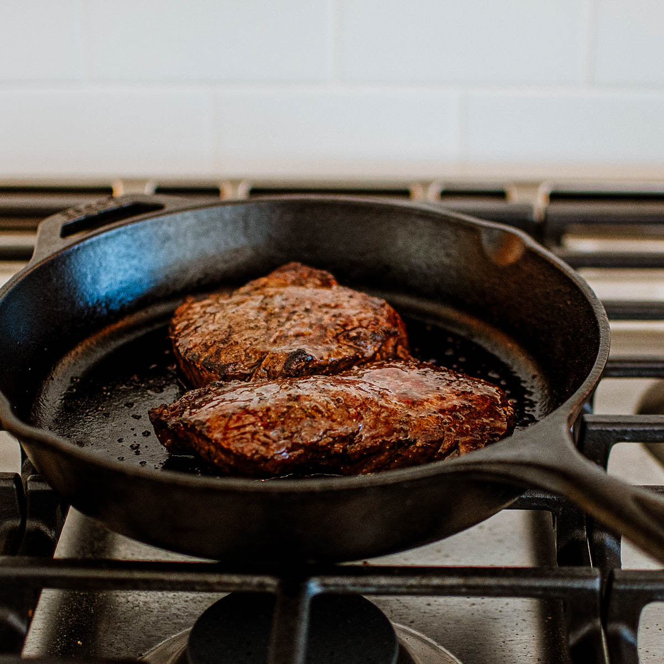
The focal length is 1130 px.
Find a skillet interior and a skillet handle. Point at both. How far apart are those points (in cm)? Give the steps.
Skillet interior: at (150, 377), depth ≈ 57.0 cm
Skillet handle: at (97, 219), depth ≈ 62.2 cm
Gap in the image plane ≈ 9.3 cm
Depth gap = 62.2 - 57.0 = 5.2 cm
Total distance = sqrt(gap in the image plane^2 + depth gap^2) = sqrt(9.3^2 + 5.2^2) = 10.7 cm
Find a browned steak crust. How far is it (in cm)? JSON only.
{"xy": [335, 419], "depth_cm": 48.3}
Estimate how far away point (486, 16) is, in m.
0.752
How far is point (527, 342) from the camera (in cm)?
59.2
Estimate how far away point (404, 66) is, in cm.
76.6
